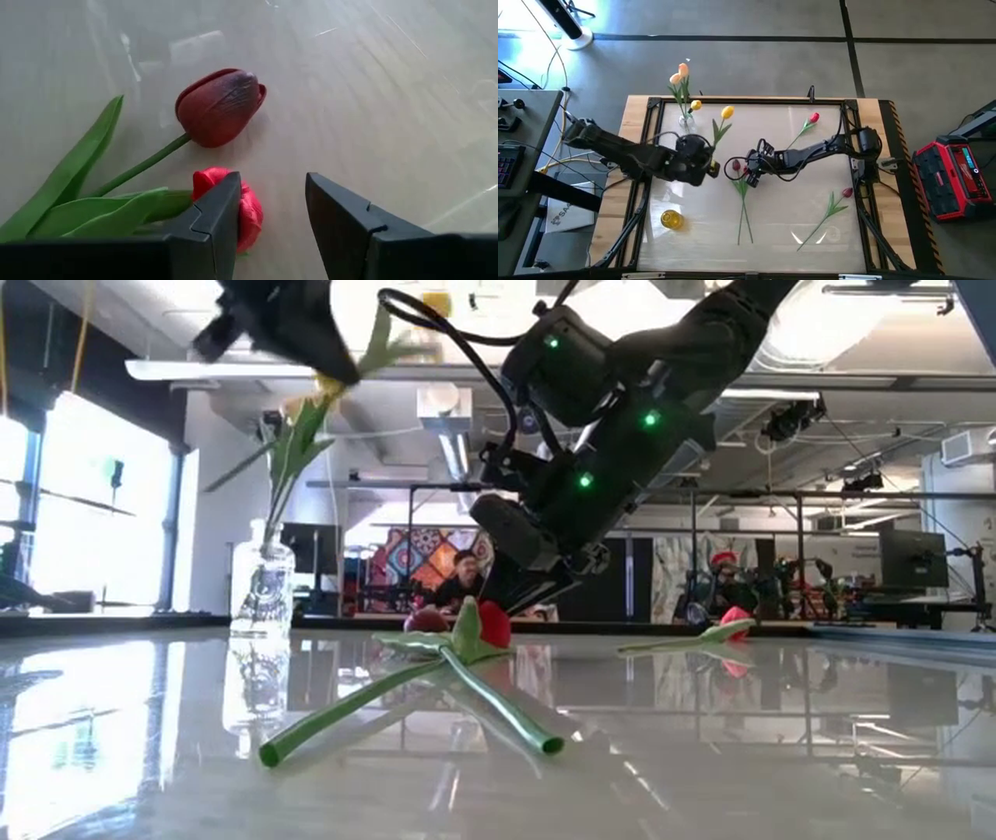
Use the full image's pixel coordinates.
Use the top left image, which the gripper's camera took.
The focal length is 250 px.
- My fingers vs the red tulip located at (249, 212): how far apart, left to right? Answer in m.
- left 0.012 metres
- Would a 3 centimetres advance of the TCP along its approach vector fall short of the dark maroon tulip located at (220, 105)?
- nope
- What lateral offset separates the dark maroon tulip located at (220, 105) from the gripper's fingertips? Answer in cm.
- left 2.5 centimetres
